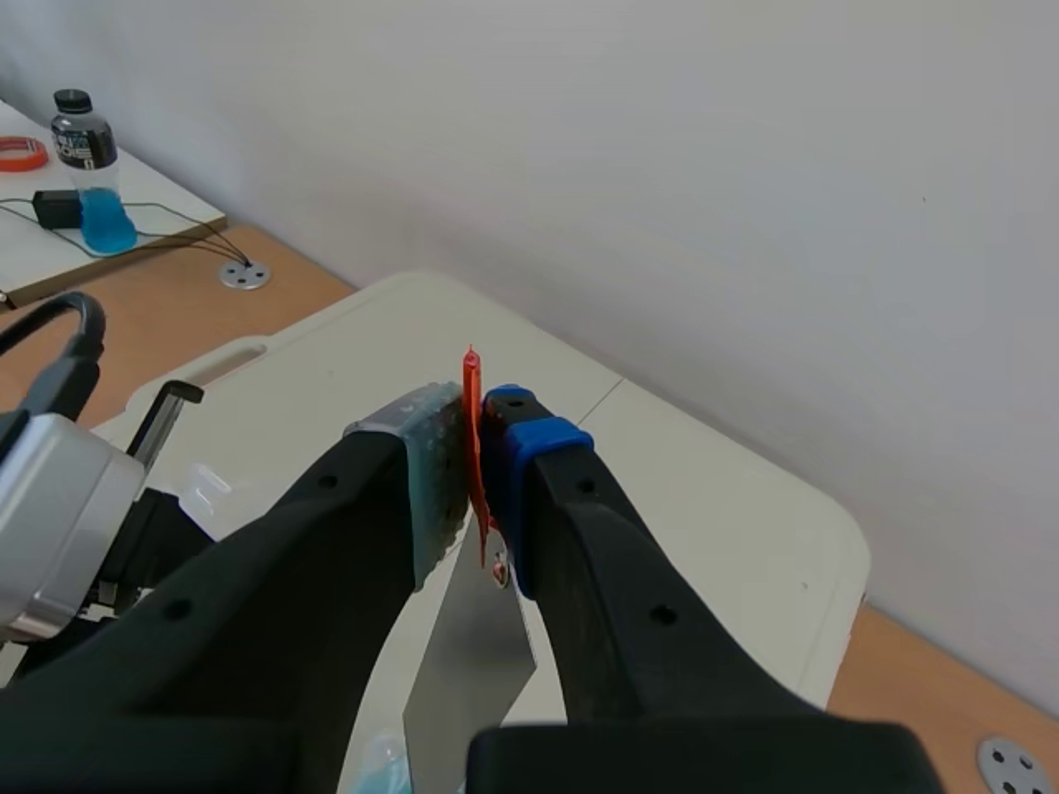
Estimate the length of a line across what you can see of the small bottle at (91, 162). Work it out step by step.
Real span ≈ 22.3 cm
Edge pixels: (68, 89), (119, 252)
Span in the image = √((119 − 68)² + (252 − 89)²) = 171 px
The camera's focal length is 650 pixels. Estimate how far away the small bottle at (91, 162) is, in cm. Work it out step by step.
Distance from the camera = focal length × real span / span in the image = 650 × 22.3 / 171 = 84.8 cm
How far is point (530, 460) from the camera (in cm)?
9.9
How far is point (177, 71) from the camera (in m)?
0.990
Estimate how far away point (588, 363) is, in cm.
66.2
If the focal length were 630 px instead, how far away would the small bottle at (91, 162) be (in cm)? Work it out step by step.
Distance from the camera = focal length × real span / span in the image = 630 × 22.3 / 171 = 82.2 cm
